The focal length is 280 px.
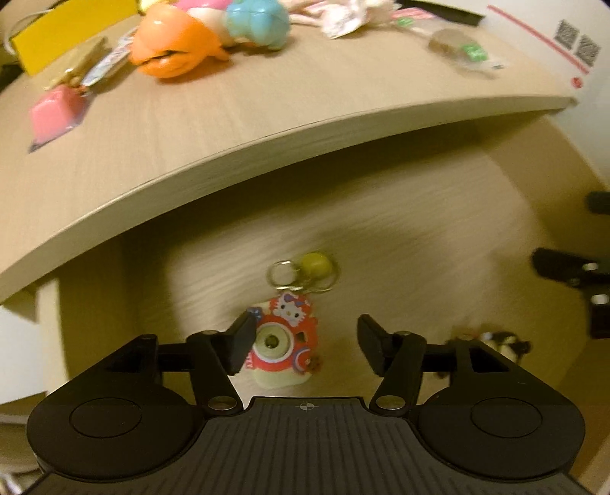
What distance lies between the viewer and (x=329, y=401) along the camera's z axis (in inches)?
2.46

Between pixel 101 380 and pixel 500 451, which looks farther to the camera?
pixel 101 380

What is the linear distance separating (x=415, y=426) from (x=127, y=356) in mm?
84

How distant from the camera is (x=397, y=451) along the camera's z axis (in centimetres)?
4.5

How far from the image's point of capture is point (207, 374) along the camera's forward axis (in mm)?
73

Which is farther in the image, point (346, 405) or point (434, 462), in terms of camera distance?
point (346, 405)

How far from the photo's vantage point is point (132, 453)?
39 mm

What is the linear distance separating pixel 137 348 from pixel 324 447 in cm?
6.7

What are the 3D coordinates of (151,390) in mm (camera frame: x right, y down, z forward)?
(-39, 35, 60)

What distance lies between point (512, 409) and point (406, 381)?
3.1 cm

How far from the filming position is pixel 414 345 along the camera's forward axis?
0.09 meters

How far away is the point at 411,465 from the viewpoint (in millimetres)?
41

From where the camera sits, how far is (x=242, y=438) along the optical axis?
49mm

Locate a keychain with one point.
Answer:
(284, 335)

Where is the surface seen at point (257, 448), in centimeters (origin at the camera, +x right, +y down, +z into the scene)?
(-0.9, 3.9, 4.7)

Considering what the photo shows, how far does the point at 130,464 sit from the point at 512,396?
0.291 feet

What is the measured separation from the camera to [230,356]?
0.09m
